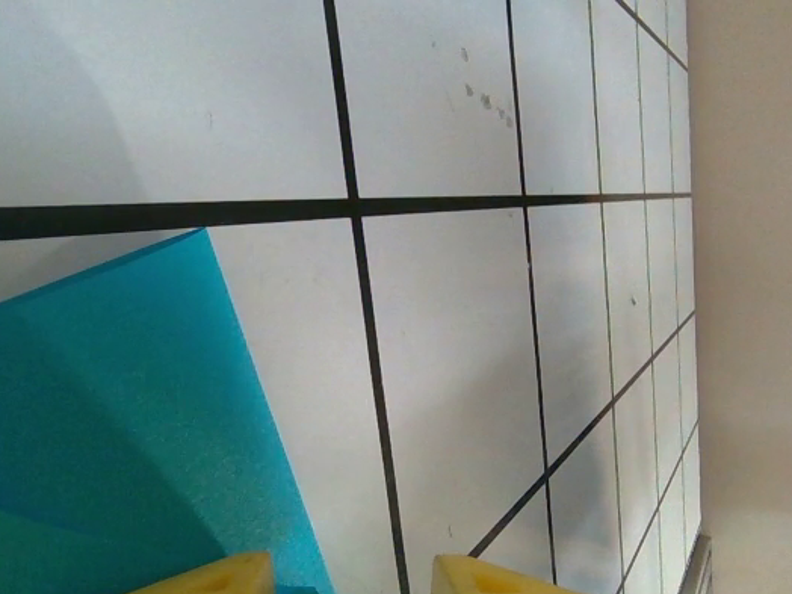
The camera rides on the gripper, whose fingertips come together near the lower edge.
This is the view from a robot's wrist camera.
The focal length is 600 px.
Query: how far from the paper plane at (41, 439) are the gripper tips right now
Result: Around 5.0 cm
